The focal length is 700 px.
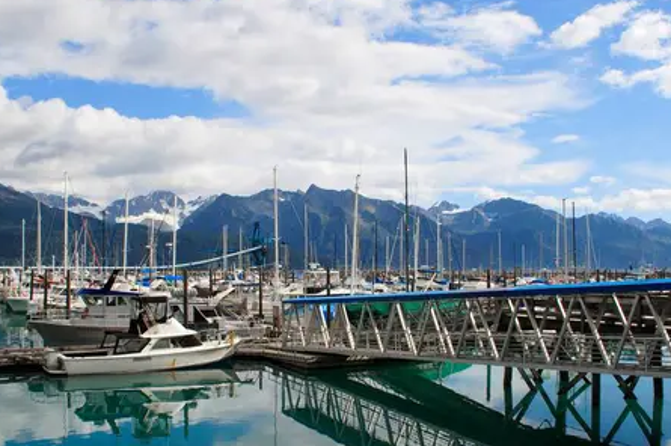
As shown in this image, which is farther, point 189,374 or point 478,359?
point 189,374

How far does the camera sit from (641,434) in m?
27.1

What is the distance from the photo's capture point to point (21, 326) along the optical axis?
2885 inches

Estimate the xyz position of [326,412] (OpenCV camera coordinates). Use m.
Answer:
(-0.42, 8.76, 32.33)

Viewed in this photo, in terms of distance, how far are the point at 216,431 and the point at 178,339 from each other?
1503 cm

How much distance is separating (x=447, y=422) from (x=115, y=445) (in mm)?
13602

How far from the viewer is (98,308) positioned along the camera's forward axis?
5088 cm

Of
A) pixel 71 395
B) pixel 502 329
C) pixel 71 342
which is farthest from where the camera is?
pixel 71 342

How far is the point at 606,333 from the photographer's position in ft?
116

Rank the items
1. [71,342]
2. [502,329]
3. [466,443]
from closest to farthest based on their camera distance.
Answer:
[466,443] < [502,329] < [71,342]

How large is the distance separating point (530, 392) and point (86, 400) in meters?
21.9

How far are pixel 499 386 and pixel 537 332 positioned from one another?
12321 millimetres

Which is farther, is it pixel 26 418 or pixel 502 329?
pixel 502 329

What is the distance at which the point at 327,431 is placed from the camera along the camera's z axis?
28.8 meters

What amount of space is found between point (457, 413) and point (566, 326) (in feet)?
29.1

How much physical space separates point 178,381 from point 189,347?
351 cm

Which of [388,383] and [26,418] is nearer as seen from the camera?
[26,418]

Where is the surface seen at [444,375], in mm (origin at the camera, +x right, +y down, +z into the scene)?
(6543, 9243, 42189)

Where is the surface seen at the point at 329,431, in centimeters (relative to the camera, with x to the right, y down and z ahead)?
(-25, 864, 2888)

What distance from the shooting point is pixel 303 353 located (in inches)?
1751

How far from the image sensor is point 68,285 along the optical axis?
208ft

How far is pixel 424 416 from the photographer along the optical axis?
102 feet

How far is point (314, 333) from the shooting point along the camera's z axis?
140 feet
